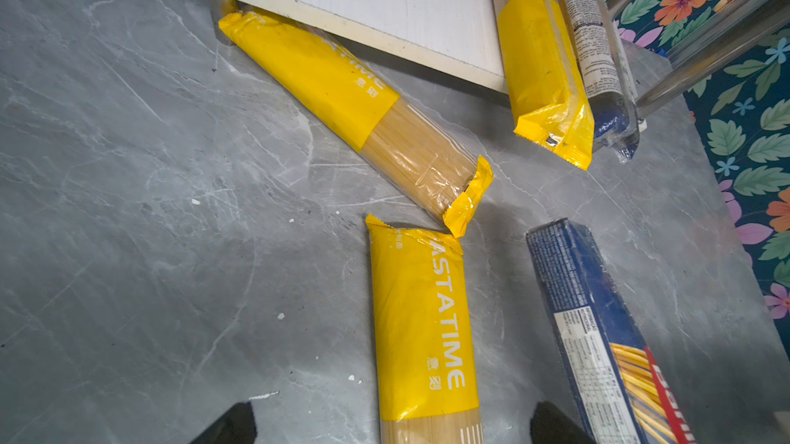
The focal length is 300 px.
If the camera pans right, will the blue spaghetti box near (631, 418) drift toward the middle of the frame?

yes

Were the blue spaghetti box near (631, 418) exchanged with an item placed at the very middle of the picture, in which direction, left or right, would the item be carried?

right

